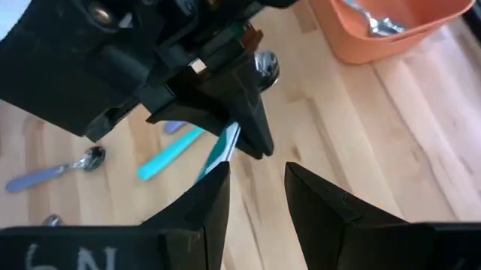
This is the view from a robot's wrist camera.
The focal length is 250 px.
Question: Fingertips: closer than 30 centimetres to the teal handle at (161, 161)? (Y/N)
Answer: Y

